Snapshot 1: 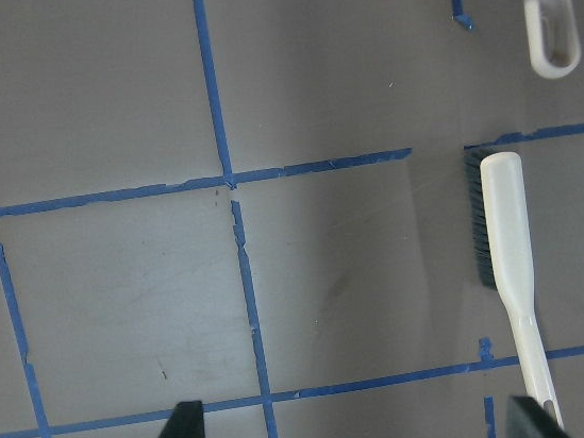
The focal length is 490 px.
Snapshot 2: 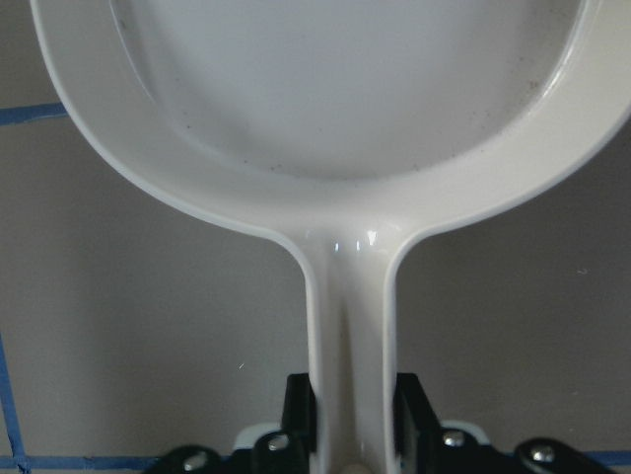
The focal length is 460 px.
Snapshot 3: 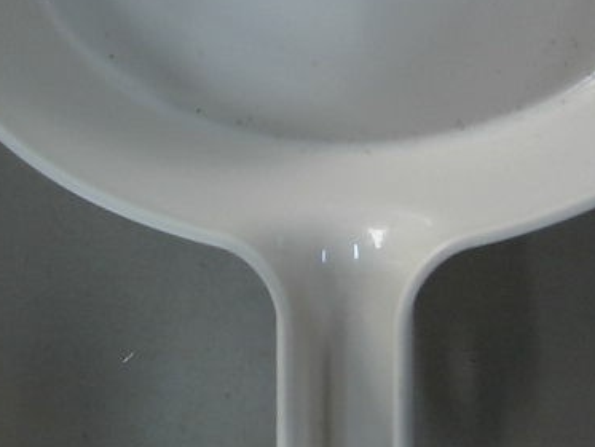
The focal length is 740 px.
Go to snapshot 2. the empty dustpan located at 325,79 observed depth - 20.5 centimetres.
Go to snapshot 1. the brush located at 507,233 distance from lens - 44.6 centimetres.
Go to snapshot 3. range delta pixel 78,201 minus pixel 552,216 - 4.0 centimetres.
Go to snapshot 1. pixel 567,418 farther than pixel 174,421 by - 40.2 centimetres.
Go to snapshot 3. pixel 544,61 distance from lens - 20.7 centimetres.
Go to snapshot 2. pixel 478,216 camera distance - 15.5 centimetres.
